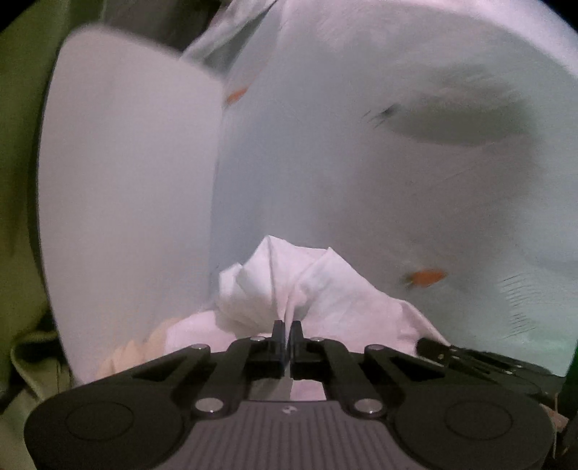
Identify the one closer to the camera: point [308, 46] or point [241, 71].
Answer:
Point [308, 46], it seems.
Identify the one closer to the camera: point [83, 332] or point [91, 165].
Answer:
Point [91, 165], it seems.
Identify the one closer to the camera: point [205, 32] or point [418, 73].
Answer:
Point [418, 73], it seems.
